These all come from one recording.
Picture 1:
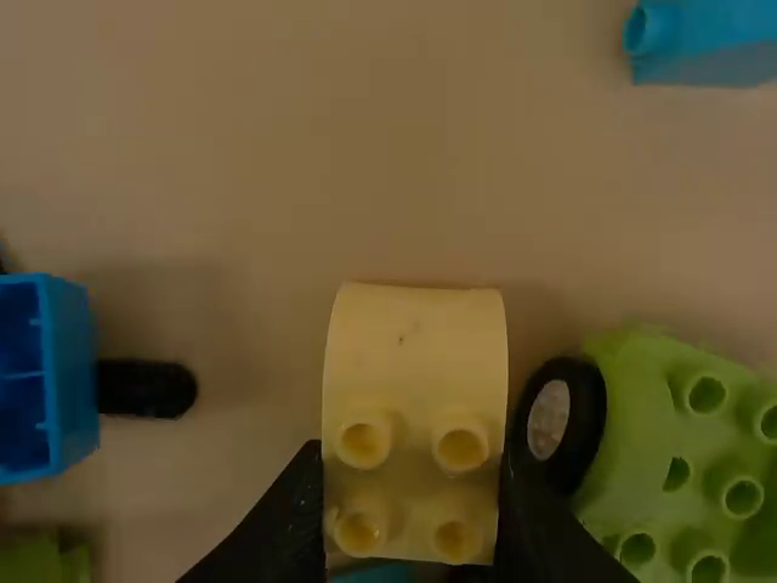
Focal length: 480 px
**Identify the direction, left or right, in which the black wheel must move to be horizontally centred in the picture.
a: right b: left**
b

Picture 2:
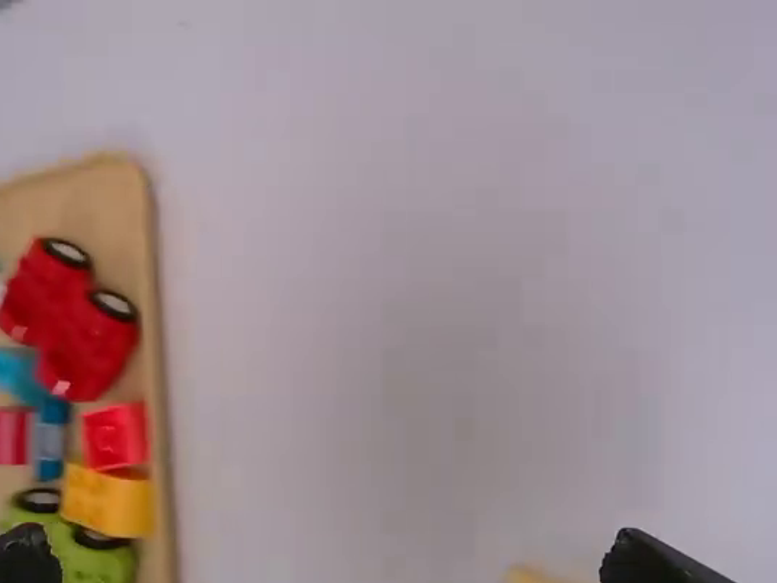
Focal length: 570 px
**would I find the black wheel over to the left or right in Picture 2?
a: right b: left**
b

